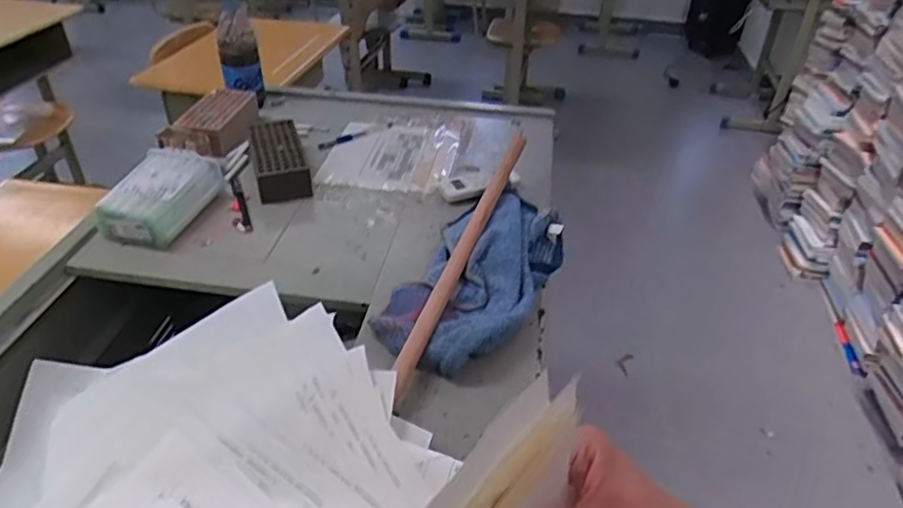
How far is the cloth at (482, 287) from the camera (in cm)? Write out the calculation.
Edge pixels: (552, 210), (421, 369)
Real span ~ 26.3 cm
Apparent span = sqrt((552 - 421)**2 + (369 - 210)**2) = 206 px
Focal length ~ 630 px
Distance = focal length * real span / apparent span = 630 * 26.3 / 206 = 80.4 cm
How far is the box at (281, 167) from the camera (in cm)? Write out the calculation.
Edge pixels: (269, 120), (289, 201)
Real span ~ 13.7 cm
Apparent span = sqrt((289 - 269)**2 + (201 - 120)**2) = 83 px
Distance = focal length * real span / apparent span = 630 * 13.7 / 83 = 104.0 cm
